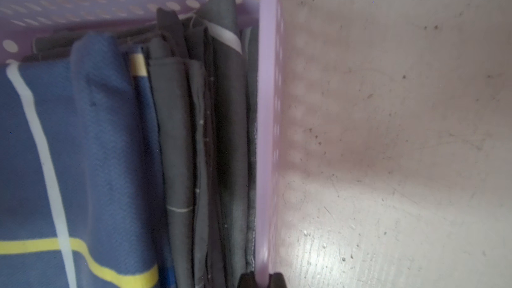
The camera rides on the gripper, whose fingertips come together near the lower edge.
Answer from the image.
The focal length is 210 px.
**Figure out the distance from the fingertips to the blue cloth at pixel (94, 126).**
approx. 101 millimetres

